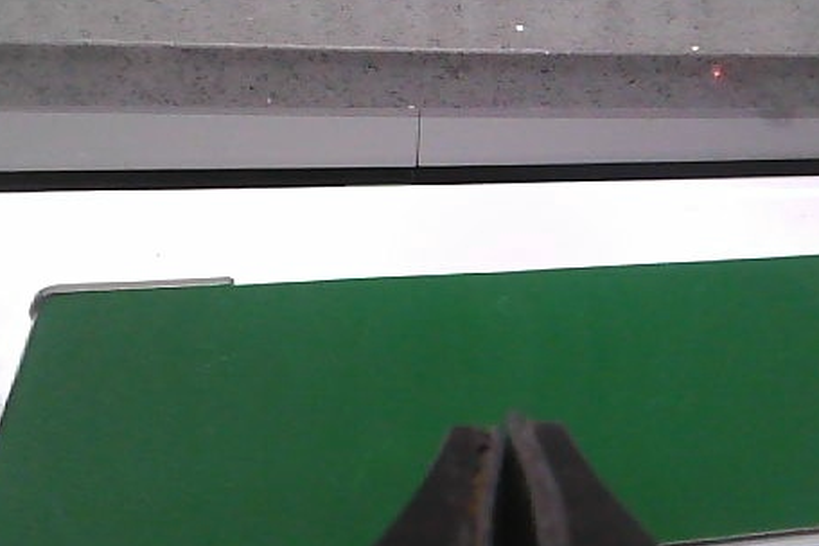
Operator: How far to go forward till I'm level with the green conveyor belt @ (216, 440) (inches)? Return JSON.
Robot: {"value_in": 7.3}
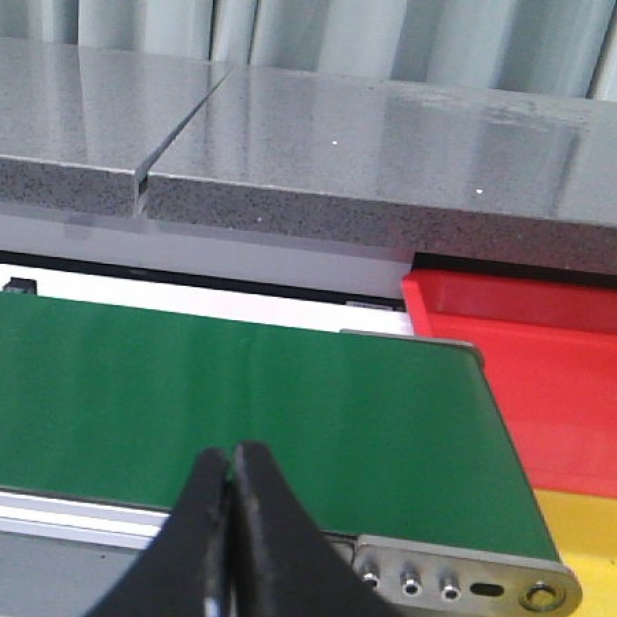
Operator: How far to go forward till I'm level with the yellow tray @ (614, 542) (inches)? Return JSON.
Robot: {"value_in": 6.7}
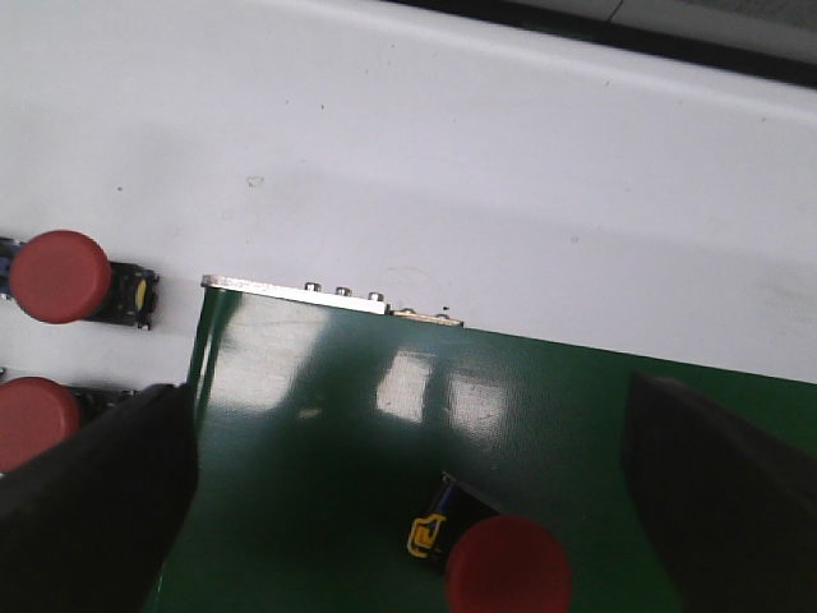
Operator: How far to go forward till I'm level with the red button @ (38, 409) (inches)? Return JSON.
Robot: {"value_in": 4.6}
